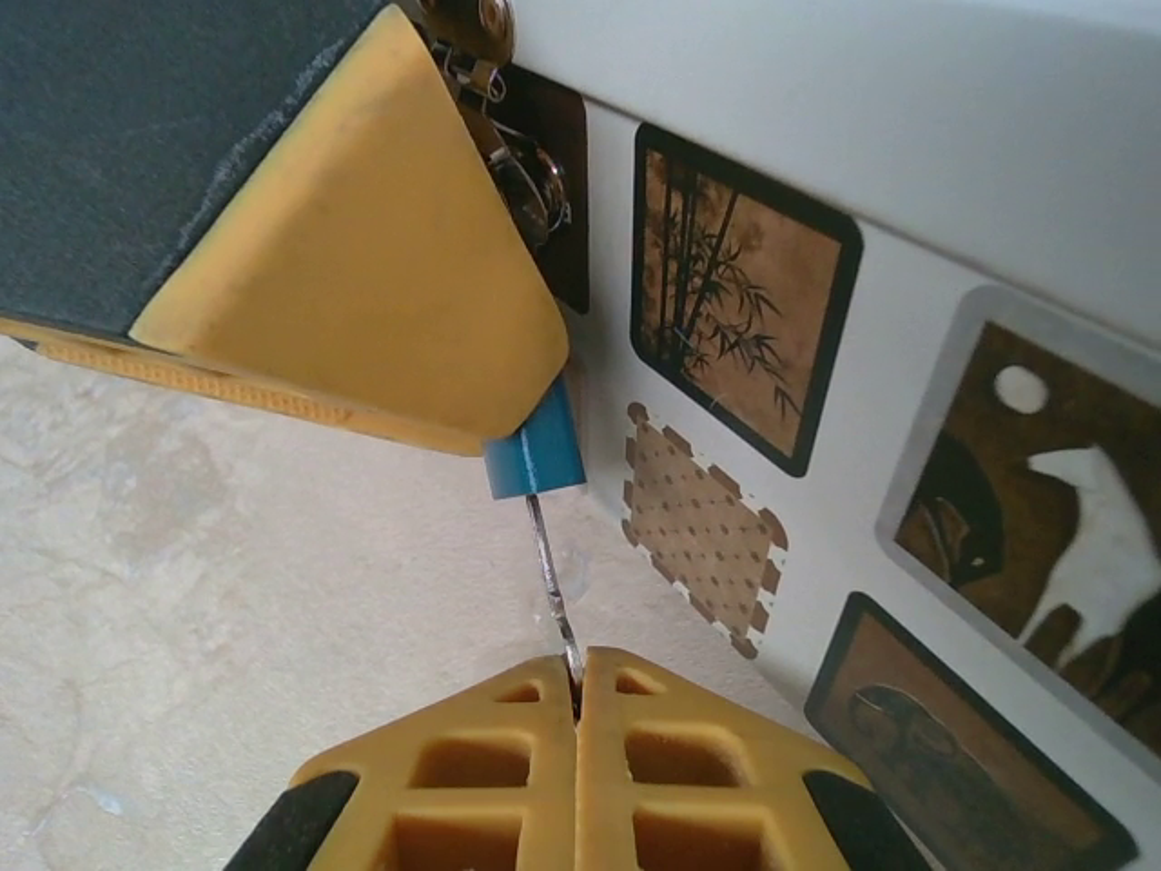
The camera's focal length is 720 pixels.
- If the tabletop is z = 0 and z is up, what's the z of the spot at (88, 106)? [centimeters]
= 14.2
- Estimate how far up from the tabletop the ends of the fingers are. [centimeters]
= 6.8
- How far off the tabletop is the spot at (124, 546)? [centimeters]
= 0.0
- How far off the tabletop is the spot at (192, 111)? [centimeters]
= 13.9
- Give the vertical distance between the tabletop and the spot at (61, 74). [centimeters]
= 14.4
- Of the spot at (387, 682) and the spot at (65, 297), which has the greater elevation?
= spot at (65, 297)
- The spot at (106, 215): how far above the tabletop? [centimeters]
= 13.7
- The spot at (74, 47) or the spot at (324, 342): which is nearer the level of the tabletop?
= spot at (324, 342)
